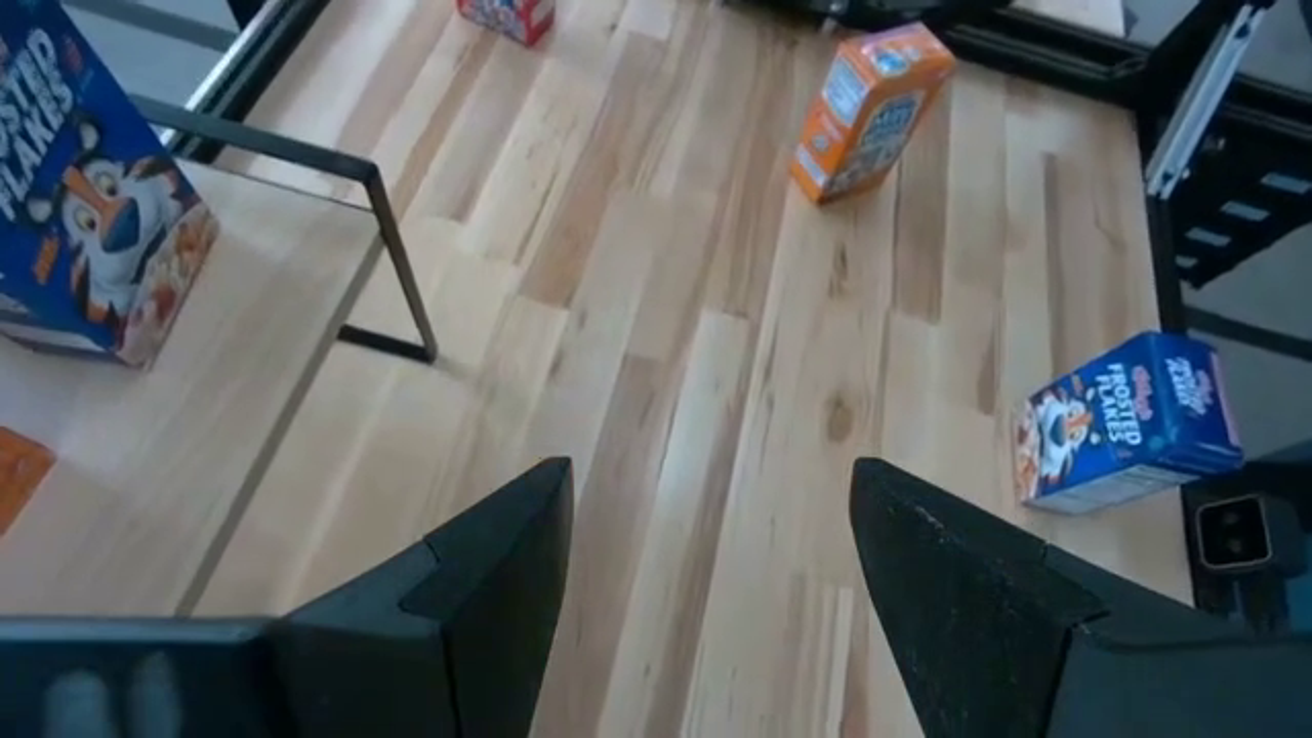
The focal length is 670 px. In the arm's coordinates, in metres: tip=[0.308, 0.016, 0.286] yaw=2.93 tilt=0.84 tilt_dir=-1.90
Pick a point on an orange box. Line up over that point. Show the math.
Orange box: pixel (894, 64)
Where the gripper would land: (615, 657)
Offset right in the image ≈ 0.164 m
Offset up in the image ≈ 0.344 m
Image right, in the arm's axes = (cos(yaw), sin(yaw)) = (cos(2.93), sin(2.93)) = (-0.978, 0.210)
Image up, in the arm's axes = (-sin(yaw), cos(yaw)) = (-0.210, -0.978)
Move = offset right × image right + offset up × image up = 0.164 × (-0.978, 0.210) + 0.344 × (-0.210, -0.978) = (-0.233, -0.302) m
Goal = tip + move = (0.308, 0.016) + (-0.233, -0.302) = (0.075, -0.286) m
Distance to move = √((-0.233)² + (-0.302)²) = 0.381 m
Lined up already (within 0.02 m)? 0.381 ≥ 0.02, so no
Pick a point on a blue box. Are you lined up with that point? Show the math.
Blue box: pixel (1128, 427)
Where the gripper would land: (615, 657)
Offset right in the image ≈ 0.275 m
Offset up in the image ≈ 0.109 m
Image right, in the arm's axes = (cos(yaw), sin(yaw)) = (cos(2.93), sin(2.93)) = (-0.978, 0.210)
Image up, in the arm's axes = (-sin(yaw), cos(yaw)) = (-0.210, -0.978)
Move = offset right × image right + offset up × image up = 0.275 × (-0.978, 0.210) + 0.109 × (-0.210, -0.978) = (-0.292, -0.049) m
Goal = tip + move = (0.308, 0.016) + (-0.292, -0.049) = (0.016, -0.033) m
Distance to move = √((-0.292)² + (-0.049)²) = 0.296 m
Lined up (within 0.02 m)? 0.296 ≥ 0.02, so no
